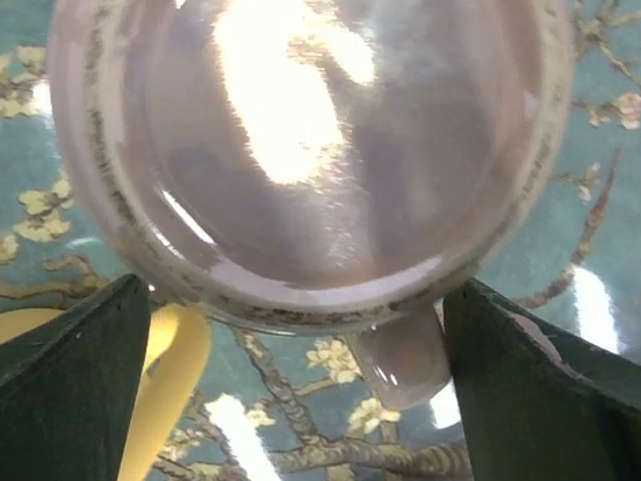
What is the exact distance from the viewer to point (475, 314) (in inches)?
4.81

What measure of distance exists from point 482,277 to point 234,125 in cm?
17.4

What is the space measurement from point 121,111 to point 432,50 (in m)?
0.048

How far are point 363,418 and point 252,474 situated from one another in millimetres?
54

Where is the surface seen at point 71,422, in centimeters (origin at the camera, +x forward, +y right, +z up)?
(9.9, -4.2, -3.0)

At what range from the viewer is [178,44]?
0.084 metres

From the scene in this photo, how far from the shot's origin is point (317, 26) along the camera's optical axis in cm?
8.7

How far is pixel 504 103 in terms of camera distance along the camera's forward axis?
0.096 metres

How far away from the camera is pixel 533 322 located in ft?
0.364

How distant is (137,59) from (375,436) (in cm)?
21.8

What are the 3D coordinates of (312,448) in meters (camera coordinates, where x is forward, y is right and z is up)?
(0.259, -0.004, -0.090)

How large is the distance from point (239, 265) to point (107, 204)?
0.074ft

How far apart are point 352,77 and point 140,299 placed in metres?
0.079

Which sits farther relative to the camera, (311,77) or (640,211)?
(640,211)

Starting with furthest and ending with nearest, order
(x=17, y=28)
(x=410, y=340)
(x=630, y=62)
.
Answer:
(x=630, y=62) → (x=17, y=28) → (x=410, y=340)

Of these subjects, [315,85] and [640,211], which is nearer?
[315,85]

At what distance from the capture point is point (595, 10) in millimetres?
210

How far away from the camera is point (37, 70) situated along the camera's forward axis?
0.598 ft

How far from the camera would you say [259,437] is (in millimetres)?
252

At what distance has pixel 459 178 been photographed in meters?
0.099

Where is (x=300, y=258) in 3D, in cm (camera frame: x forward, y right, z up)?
(9.8, -0.3, -0.3)

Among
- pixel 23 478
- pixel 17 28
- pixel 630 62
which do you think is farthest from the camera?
pixel 630 62

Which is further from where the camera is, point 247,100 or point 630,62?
point 630,62
